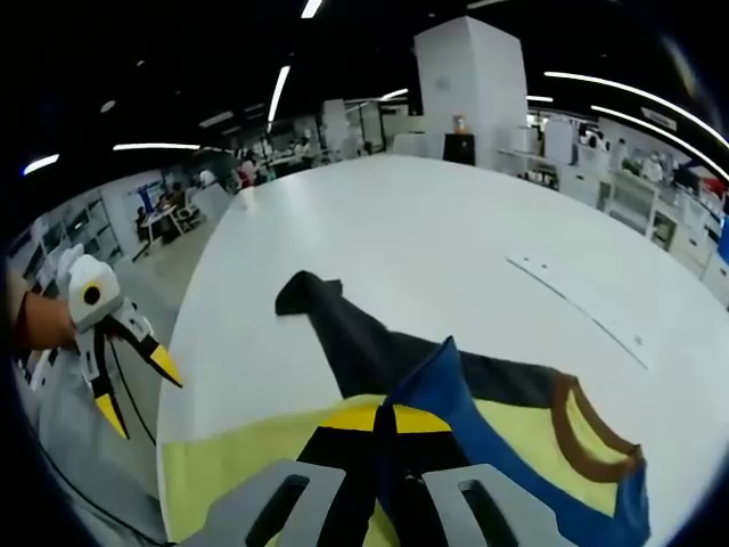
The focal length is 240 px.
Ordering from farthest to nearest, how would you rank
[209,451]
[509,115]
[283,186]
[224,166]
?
1. [224,166]
2. [509,115]
3. [283,186]
4. [209,451]

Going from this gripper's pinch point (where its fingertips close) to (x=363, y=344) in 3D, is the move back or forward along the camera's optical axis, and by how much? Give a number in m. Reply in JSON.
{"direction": "forward", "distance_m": 0.106}

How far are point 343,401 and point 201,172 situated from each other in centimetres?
642.9

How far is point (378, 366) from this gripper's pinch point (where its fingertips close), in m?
0.090

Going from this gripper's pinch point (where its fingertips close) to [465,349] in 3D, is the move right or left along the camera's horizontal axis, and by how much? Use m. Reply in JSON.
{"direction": "right", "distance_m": 0.081}

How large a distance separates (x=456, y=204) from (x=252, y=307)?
1.677 feet

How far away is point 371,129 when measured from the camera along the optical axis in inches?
177.98

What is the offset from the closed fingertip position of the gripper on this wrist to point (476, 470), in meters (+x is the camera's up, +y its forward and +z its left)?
(0.001, -0.075, -0.019)

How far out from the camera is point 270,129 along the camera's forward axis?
166.23 inches

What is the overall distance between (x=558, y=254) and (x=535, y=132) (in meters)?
2.480

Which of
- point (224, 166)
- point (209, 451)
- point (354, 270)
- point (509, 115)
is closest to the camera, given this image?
point (209, 451)

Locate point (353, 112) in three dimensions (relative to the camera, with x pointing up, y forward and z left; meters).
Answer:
(3.961, 4.327, 0.485)

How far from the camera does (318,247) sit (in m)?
0.457

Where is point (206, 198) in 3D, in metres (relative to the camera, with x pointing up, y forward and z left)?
(0.483, 0.990, 0.897)

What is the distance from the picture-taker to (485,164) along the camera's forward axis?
2.313m

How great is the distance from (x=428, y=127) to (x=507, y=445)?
362.4 centimetres

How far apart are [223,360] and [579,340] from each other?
43.7 centimetres

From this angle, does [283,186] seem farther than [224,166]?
No

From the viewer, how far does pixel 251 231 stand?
2.054ft

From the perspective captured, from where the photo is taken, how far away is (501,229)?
0.433 metres

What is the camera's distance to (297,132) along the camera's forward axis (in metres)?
4.397

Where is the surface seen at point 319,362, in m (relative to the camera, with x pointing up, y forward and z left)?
(-0.077, 0.240, 0.058)

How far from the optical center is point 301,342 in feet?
0.881

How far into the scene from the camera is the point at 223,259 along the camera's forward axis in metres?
0.507

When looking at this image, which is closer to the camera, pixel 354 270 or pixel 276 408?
pixel 276 408

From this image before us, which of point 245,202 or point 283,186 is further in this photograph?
point 283,186

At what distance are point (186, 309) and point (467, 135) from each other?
107.62 inches
